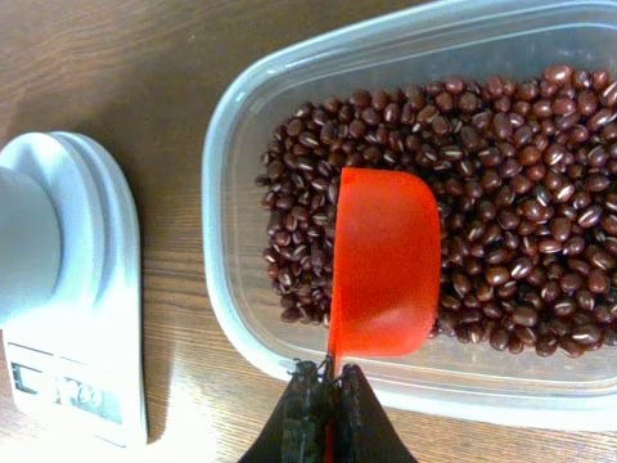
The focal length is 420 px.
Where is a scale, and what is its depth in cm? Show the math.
Location: (75, 341)
Edge pixels: (64, 132), (78, 429)
Size in the image = sqrt((78 - 64)^2 + (429 - 132)^2) = 297 px
True size ≈ 21.4 cm
Distance from the camera = focal length * true size / size in the image = 420 * 21.4 / 297 = 30.3 cm
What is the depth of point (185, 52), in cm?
26.6
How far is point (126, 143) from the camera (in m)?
0.295
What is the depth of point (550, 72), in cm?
12.9
